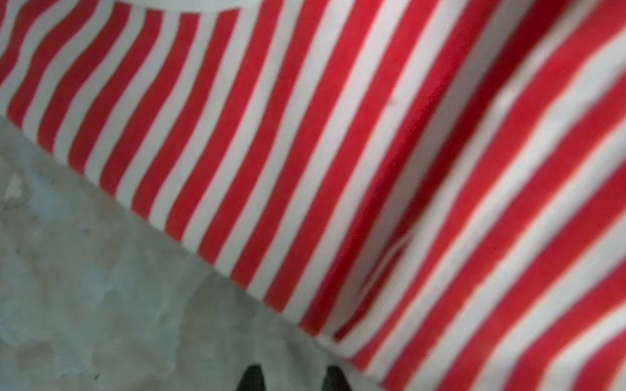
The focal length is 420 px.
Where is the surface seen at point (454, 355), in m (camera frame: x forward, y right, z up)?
(0.100, 0.031, -0.033)

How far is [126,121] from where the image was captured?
0.355ft

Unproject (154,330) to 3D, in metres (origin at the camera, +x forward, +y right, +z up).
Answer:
(0.132, -0.049, -0.038)

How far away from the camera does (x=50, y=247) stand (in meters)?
0.134

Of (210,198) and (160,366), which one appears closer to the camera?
(210,198)

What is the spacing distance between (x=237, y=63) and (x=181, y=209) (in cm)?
4.0

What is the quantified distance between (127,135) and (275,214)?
0.148 ft

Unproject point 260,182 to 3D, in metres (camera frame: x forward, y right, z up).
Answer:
(0.103, -0.013, 0.003)

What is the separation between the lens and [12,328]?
14.8cm

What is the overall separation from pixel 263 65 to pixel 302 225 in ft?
0.120

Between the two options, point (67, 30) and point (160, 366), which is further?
point (160, 366)

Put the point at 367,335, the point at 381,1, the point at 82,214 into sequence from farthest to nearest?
the point at 82,214 > the point at 367,335 > the point at 381,1

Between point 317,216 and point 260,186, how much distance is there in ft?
0.051

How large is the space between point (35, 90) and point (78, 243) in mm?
45

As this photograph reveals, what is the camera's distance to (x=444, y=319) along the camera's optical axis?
0.323 feet

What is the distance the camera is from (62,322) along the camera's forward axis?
0.141 meters

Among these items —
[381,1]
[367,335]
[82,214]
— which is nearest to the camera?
[381,1]

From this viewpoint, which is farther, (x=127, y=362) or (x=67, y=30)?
(x=127, y=362)

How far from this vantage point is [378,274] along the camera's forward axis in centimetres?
9.9

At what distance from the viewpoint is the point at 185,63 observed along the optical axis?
0.323 ft

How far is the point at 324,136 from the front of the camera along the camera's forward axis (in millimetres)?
93

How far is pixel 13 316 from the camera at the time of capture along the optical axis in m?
0.146
